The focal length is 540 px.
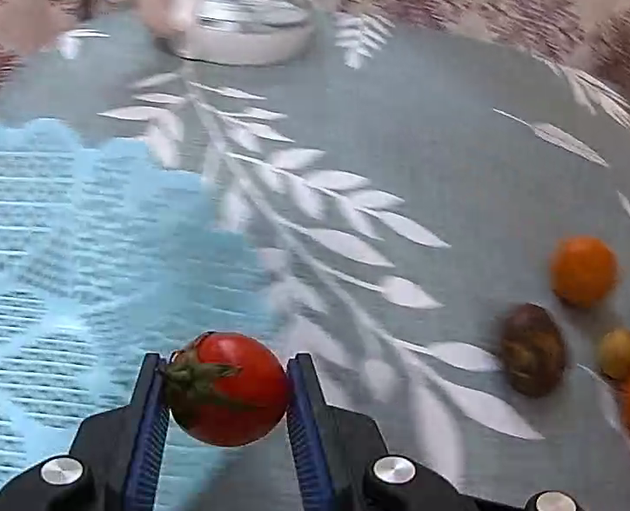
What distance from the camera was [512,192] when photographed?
348 millimetres

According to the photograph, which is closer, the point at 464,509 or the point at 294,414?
the point at 464,509

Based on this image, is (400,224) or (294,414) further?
(400,224)

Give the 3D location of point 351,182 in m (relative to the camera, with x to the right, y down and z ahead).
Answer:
(0.023, -0.044, 0.321)

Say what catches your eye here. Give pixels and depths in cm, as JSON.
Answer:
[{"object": "tomato", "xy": [230, 390], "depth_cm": 10.6}]

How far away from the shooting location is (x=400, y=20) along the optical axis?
1.937 ft

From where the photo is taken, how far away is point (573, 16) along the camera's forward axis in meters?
0.574

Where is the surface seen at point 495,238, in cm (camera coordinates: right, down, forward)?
(10.9, -0.9, 31.0)

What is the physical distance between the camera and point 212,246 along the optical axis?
204 mm

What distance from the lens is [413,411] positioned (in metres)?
0.214

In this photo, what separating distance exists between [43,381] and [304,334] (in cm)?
11.1

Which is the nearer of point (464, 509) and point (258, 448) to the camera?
point (464, 509)

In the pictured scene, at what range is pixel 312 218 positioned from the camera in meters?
0.292

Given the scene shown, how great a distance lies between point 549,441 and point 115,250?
0.212 metres

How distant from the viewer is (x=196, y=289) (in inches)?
7.98

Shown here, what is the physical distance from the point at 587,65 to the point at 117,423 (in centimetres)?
71.1

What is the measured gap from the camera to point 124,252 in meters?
0.222

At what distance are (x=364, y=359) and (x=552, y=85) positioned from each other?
43.8cm
